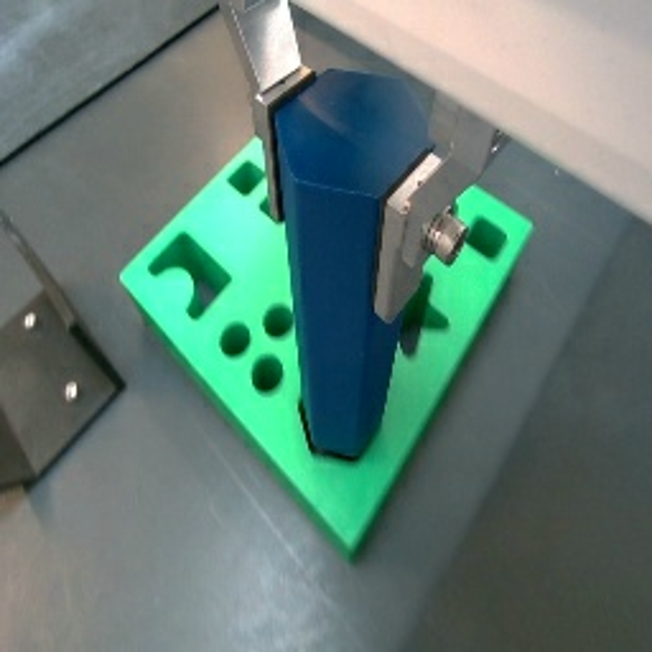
<question>Hey, which is nearer the camera, point (x=136, y=103) or point (x=31, y=329)?</question>
<answer>point (x=31, y=329)</answer>
<question>Checking: how far is point (x=263, y=457) from my camera right now (inches)? Number only.</question>
<answer>10.7</answer>
<question>For my depth test, please say which of point (x=602, y=205) and point (x=411, y=278) is the farther object.</question>
<answer>point (x=602, y=205)</answer>
<question>Estimate the camera's range to point (x=141, y=235). Give it in inches. Number only.</question>
<answer>15.3</answer>
<question>Report the depth value at point (x=401, y=39). Give it in inches. Number only.</question>
<answer>3.3</answer>
<question>I need the actual distance from point (x=602, y=205) to point (x=141, y=235), not the on-screen one. Give it in inches. Number only.</question>
<answer>17.5</answer>
